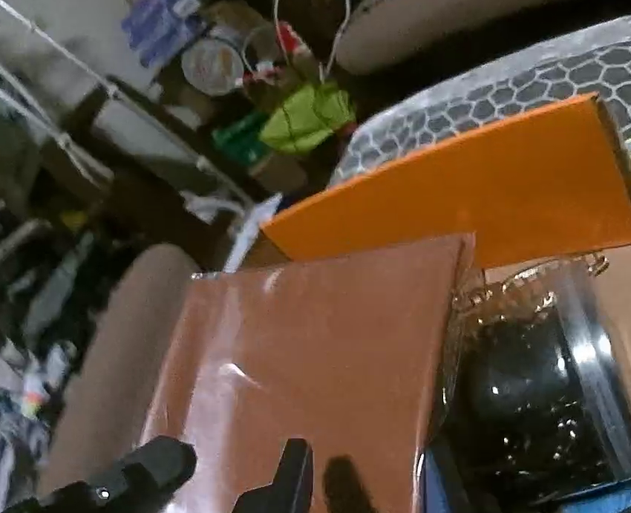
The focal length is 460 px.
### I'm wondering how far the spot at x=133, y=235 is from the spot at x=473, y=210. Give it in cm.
That's roughly 80.9 cm.

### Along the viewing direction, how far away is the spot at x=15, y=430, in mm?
646 mm from the camera.

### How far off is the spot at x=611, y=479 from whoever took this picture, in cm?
Somewhere near 11.2 cm.

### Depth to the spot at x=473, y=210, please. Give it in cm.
The camera is 23.1 cm from the spot at x=473, y=210.

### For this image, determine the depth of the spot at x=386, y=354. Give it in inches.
5.6 in.

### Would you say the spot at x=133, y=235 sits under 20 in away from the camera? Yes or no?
No

